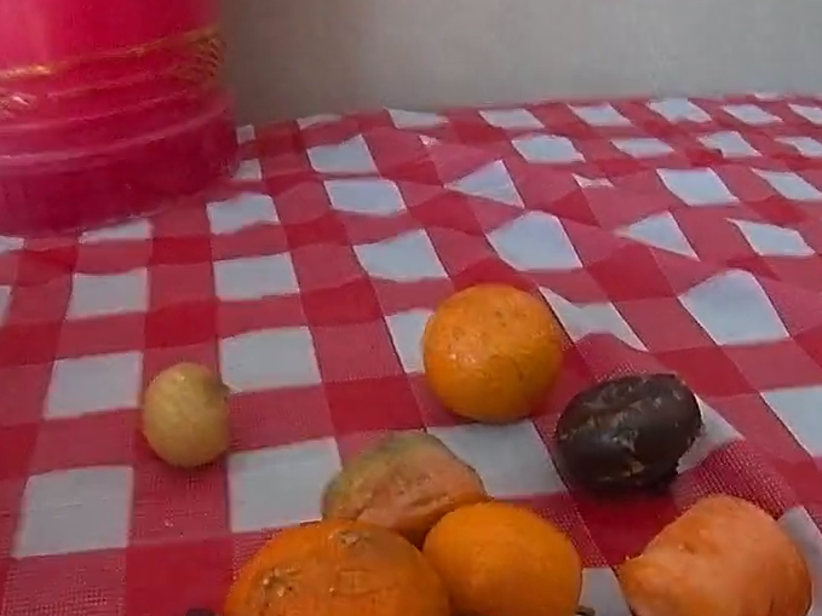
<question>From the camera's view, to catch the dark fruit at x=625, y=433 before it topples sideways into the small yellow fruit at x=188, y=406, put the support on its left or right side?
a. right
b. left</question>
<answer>b</answer>
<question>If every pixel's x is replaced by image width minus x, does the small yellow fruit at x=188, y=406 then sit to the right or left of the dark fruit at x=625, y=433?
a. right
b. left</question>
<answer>a</answer>
